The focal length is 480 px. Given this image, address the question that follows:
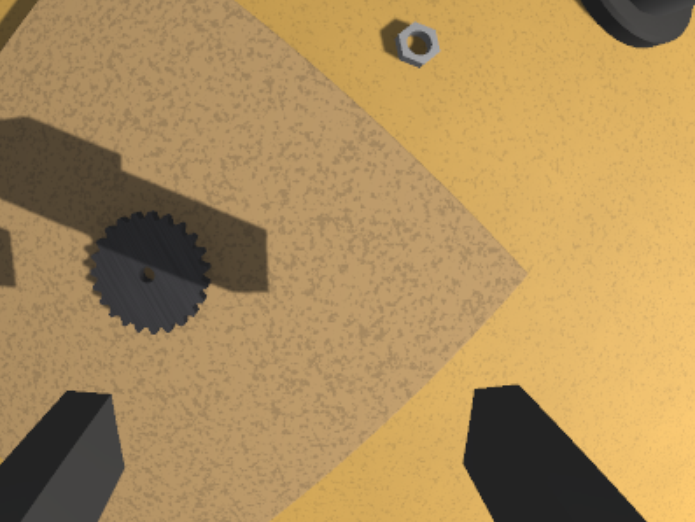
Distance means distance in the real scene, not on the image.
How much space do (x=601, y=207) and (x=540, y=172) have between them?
0.155 ft

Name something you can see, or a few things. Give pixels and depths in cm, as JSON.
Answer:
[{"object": "box", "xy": [272, 216], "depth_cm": 19.0}, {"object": "nut", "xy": [424, 35], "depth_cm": 22.1}, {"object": "gear", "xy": [168, 268], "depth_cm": 18.3}]

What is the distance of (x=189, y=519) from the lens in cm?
21.6

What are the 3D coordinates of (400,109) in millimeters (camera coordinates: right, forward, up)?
(27, 233, 75)

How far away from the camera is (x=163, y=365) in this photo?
0.198 m

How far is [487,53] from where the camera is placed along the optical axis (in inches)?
9.10

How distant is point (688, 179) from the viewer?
25.8cm

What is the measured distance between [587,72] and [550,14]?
1.52 inches

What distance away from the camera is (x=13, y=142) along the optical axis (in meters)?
0.171

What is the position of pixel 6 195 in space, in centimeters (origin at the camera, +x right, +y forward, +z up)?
(-15.2, 17.5, 2.8)

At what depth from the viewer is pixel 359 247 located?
196 mm

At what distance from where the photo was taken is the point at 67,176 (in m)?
0.177

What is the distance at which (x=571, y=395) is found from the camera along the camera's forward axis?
277 millimetres
